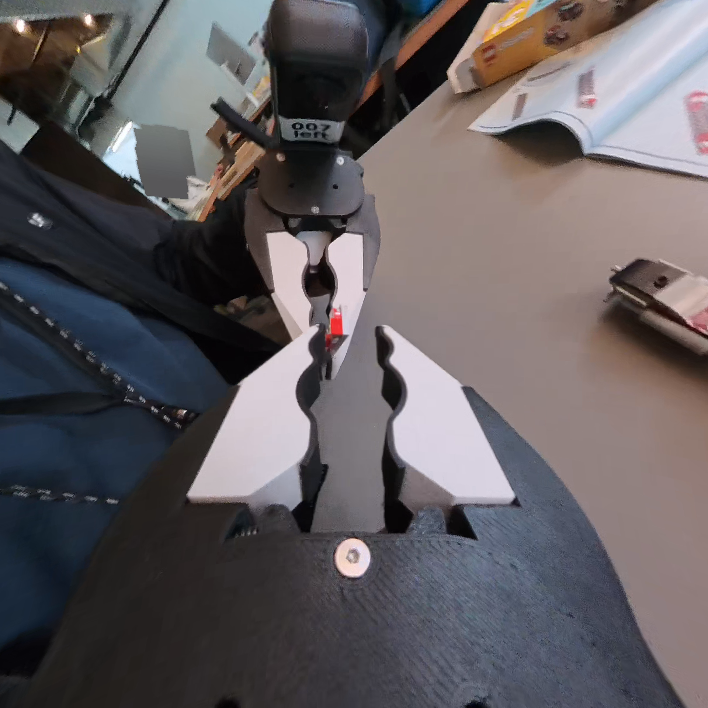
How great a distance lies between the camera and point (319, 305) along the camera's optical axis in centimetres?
37.9

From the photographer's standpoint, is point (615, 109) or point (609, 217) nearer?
point (609, 217)

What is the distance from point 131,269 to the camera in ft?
1.100

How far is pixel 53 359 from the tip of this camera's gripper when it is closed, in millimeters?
239

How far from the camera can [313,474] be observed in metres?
0.075

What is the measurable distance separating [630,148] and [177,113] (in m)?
6.470

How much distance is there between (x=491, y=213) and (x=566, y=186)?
0.057 m

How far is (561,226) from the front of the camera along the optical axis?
22.1 cm

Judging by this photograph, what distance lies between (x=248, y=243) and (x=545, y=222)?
0.734 ft

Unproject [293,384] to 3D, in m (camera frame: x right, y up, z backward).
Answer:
(-0.019, -0.010, -0.094)

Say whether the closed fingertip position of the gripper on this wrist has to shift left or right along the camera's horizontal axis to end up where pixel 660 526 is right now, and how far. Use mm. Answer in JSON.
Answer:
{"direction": "right", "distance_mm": 128}

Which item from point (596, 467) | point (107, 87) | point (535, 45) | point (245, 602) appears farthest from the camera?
point (107, 87)

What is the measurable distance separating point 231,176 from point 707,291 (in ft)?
9.686

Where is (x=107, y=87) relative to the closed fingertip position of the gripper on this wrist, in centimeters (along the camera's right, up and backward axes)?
(-365.1, 392.7, -424.8)

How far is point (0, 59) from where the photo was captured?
323.2 centimetres

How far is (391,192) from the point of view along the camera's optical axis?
1.345 ft

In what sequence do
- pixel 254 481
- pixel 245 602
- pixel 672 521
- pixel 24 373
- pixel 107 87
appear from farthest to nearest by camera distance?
pixel 107 87
pixel 24 373
pixel 672 521
pixel 254 481
pixel 245 602

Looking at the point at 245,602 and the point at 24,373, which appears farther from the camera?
the point at 24,373

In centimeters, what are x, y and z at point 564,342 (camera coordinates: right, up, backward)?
(12.8, 0.7, -18.1)

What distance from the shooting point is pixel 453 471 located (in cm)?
7.0

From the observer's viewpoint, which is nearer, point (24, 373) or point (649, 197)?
point (649, 197)

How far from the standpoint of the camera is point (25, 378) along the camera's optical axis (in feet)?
0.698

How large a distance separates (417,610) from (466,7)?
123.1 cm

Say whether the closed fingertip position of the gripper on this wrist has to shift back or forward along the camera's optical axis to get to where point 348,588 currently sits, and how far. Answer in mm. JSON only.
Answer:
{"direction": "back", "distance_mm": 106}

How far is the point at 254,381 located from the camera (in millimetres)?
95

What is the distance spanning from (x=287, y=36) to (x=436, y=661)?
0.199 m

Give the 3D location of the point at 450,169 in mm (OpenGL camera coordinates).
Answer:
(113, 216, -348)
